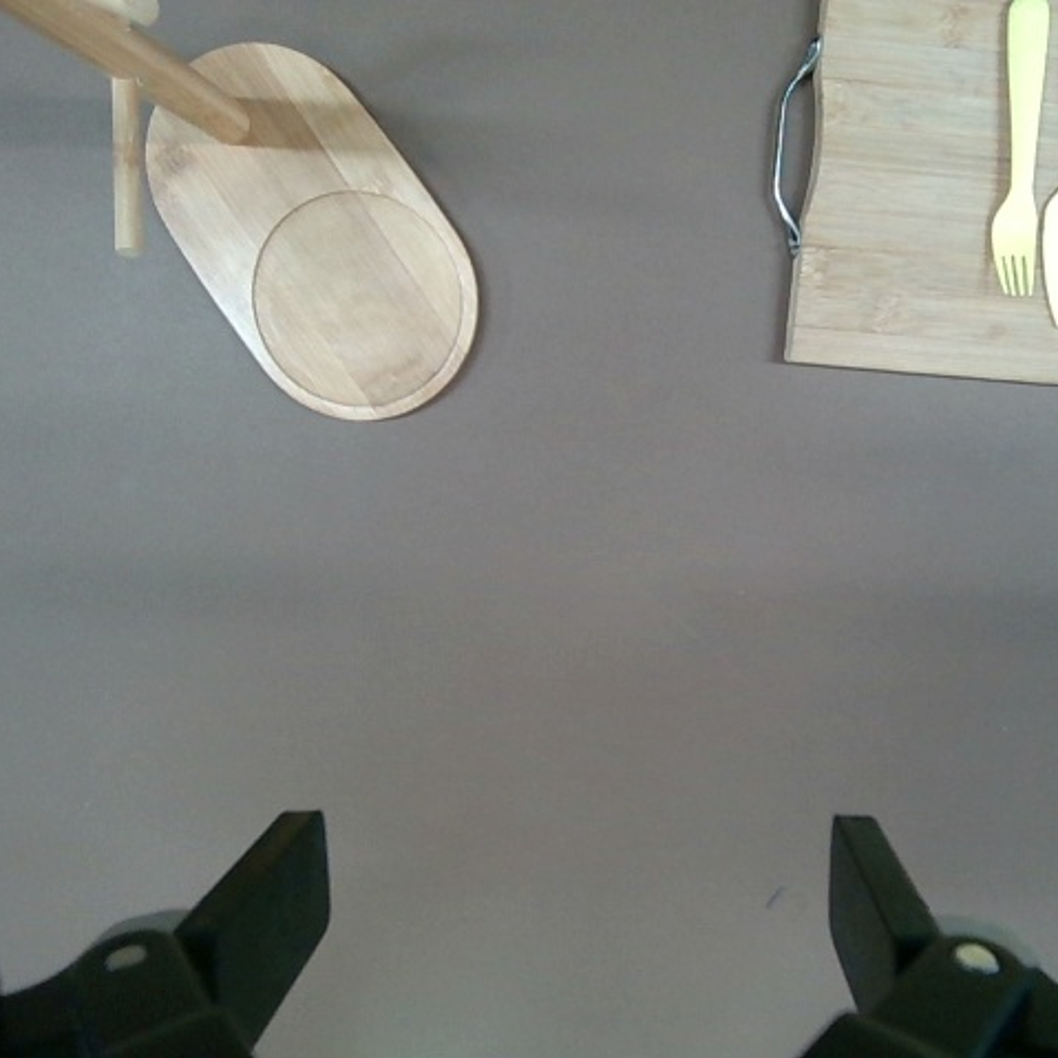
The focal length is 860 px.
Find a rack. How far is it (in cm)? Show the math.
Location: (328, 277)
Edge pixels: (176, 243), (326, 69)
Apparent size = √((326 - 176)² + (243 - 69)²) = 230 px
Physical size ≈ 12.8 cm
Depth = focal length · physical size / apparent size = 860 · 12.8 / 230 = 47.9 cm
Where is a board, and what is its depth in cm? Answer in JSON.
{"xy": [933, 244], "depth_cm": 48.9}
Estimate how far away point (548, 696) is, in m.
0.551
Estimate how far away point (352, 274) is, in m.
0.486
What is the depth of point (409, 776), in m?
0.558
